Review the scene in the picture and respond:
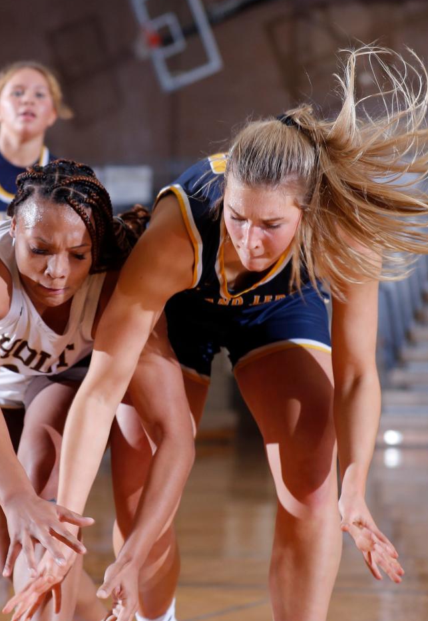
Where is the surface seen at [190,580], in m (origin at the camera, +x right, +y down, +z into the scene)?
(-0.10, 1.16, 4.69)

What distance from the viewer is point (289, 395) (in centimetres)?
254

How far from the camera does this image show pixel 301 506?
2.48m

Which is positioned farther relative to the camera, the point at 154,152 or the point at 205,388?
the point at 154,152

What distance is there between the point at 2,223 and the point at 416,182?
0.94 meters

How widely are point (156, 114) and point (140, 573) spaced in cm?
1603

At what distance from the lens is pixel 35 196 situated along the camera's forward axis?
2.38 m

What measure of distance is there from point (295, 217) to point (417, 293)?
1484cm

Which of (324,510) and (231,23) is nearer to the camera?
(324,510)

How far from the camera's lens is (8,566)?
187cm

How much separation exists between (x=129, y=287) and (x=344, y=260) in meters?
0.47

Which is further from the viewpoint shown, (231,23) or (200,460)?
(231,23)

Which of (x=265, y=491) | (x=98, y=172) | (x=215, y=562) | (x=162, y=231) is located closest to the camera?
(x=162, y=231)

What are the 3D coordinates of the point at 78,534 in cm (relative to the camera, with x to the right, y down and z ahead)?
(-28, 47, 229)

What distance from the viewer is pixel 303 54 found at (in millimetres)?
18076

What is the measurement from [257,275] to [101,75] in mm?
16298

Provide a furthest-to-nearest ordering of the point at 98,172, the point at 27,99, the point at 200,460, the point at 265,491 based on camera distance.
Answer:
the point at 98,172 → the point at 200,460 → the point at 265,491 → the point at 27,99

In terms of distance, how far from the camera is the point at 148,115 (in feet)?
60.1

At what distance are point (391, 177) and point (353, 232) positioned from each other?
173mm

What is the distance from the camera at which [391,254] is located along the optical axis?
8.21 ft

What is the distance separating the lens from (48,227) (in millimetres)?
2327

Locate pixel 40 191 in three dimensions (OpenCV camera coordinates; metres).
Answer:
(-0.37, -0.26, 2.38)

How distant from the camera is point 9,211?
2509 mm
